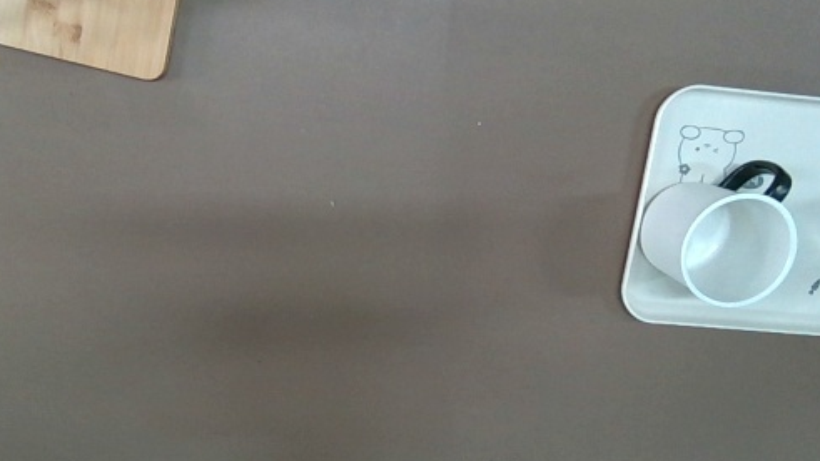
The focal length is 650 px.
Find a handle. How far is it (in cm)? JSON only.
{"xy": [745, 171], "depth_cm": 55.6}
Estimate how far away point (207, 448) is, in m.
0.629
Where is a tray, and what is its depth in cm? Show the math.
Location: (708, 129)
Opposite edges: (744, 330), (762, 91)
Span in pixels = √((762 − 744)² + (330 − 91)²) = 240 px
True span ≈ 22.5 cm
Distance from the camera = focal length × true span / span in pixels = 650 × 22.5 / 240 = 60.9 cm
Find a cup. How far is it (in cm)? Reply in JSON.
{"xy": [723, 241], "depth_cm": 59.6}
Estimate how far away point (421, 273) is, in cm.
59.4
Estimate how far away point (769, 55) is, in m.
0.559
